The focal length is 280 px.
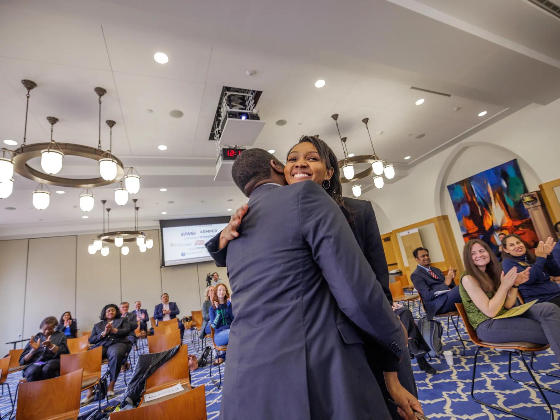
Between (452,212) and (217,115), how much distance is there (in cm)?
748

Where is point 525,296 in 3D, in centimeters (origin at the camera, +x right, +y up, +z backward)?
(249, -87, -276)

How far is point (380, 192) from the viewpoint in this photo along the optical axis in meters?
10.6

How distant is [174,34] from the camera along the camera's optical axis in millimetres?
2943

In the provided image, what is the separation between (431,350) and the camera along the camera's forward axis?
334cm

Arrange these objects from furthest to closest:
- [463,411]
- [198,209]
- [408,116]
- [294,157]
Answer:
[198,209], [408,116], [463,411], [294,157]

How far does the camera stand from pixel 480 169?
751cm

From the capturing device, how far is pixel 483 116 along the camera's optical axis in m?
6.29

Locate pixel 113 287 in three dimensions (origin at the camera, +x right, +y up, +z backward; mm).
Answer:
(-6009, -2792, -10243)

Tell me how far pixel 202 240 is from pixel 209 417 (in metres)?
8.41

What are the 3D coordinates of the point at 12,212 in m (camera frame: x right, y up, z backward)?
(-7.47, -0.07, -8.01)

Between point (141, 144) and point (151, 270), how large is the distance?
688 cm

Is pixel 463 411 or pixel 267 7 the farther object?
pixel 267 7

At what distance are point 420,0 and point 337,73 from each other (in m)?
1.35

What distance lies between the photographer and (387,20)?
285 centimetres

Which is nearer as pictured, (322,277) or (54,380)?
(322,277)

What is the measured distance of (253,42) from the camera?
307cm

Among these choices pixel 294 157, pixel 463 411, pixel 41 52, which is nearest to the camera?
pixel 294 157

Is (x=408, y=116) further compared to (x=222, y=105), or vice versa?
(x=408, y=116)

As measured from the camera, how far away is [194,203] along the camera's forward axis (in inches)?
367

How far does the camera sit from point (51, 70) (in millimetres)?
3471

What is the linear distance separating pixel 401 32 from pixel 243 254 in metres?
3.34

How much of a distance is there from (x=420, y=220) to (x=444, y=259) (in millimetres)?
1379
